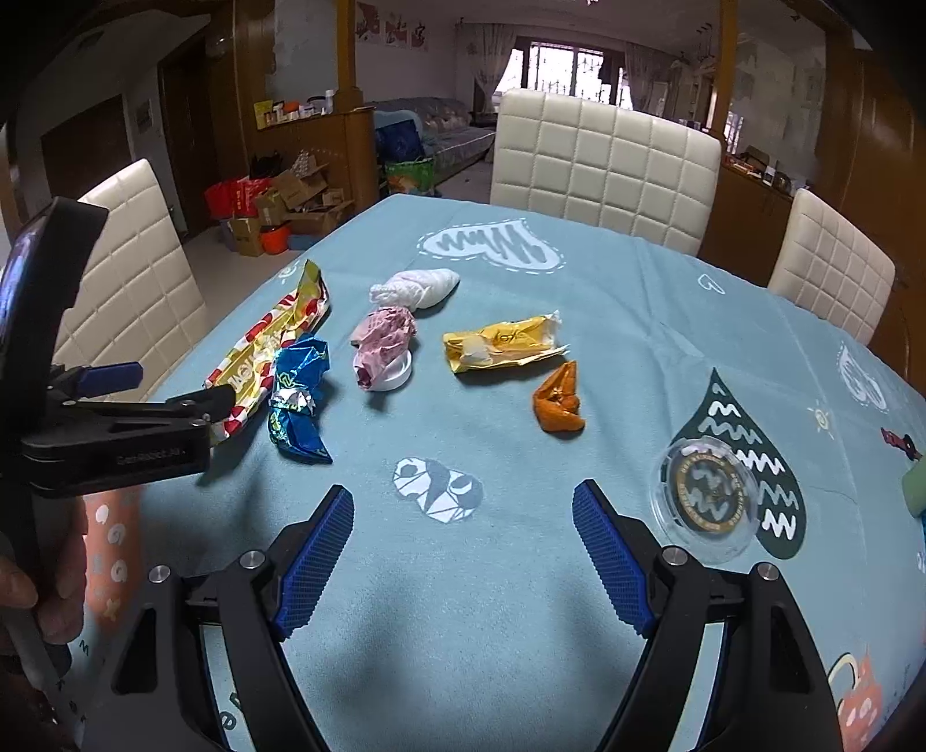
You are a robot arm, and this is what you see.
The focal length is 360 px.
> The yellow wrapper seen at [506, 343] — how long is it? (in cm)
8.3
> The small orange scrap — how wide is it in reality? (in cm)
2.9
> which is deeper the yellow wrapper seen at [506, 343] or the crinkled blue wrapper seen at [300, 367]
yellow wrapper
